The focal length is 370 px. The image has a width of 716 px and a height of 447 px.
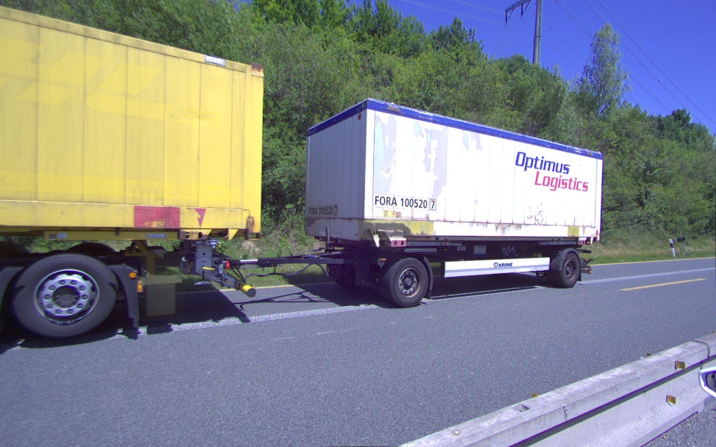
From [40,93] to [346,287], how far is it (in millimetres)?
5996

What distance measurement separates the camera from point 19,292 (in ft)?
13.0

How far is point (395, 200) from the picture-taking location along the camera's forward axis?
23.2 feet

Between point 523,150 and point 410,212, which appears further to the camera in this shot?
point 523,150

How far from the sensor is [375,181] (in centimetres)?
766

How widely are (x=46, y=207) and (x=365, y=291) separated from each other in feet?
18.0

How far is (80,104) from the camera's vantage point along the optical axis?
164 inches

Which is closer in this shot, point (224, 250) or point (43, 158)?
point (43, 158)

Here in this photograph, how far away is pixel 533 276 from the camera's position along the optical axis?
10.5 metres

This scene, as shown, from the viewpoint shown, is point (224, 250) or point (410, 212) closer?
point (224, 250)

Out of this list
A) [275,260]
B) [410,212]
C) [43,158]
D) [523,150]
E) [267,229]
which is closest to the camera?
[43,158]

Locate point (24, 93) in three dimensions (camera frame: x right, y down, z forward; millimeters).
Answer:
(-3565, -1351, 3896)

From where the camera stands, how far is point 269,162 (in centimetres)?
527

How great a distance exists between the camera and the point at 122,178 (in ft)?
14.2

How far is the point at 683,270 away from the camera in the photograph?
13086 mm

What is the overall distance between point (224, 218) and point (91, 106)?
190cm

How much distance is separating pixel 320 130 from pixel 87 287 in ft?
11.7

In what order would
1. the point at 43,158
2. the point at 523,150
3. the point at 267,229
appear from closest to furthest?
1. the point at 43,158
2. the point at 267,229
3. the point at 523,150

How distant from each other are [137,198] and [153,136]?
75cm

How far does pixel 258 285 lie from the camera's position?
5.34 metres

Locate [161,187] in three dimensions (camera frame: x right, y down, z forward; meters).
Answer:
(-2.48, -0.46, 4.56)

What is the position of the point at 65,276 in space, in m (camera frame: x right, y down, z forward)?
(-3.33, 0.55, 4.13)

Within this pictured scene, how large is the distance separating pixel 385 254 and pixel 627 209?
2456cm
